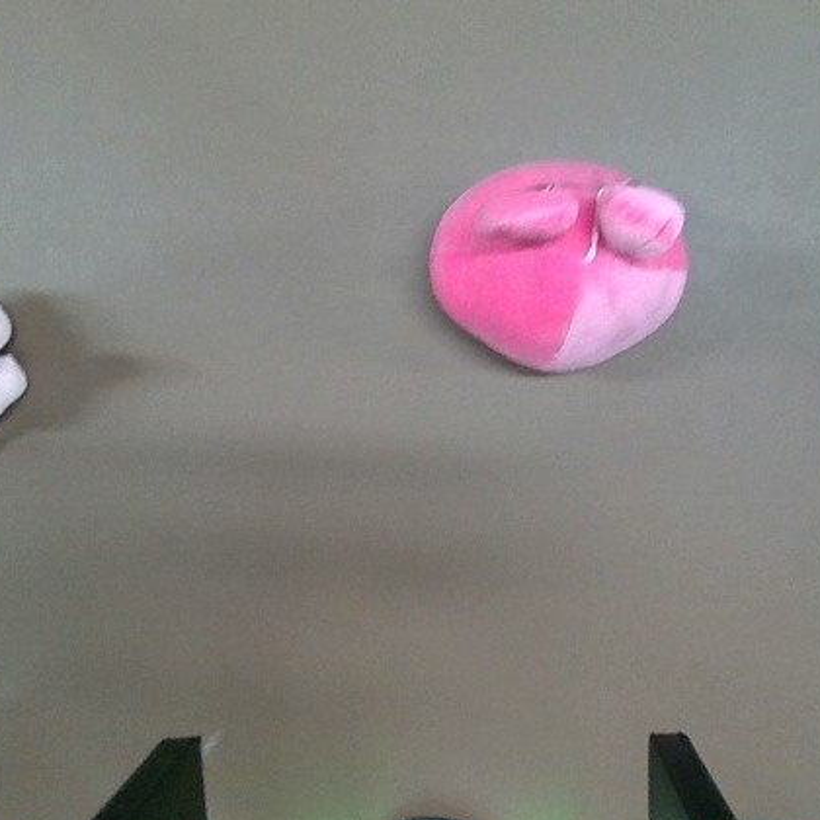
fingertip plane to the toy seen at (557, 258) (millimeters):
348
lateral move to align with the toy seen at (557, 258) (millimeters; use signs: + is right):
66
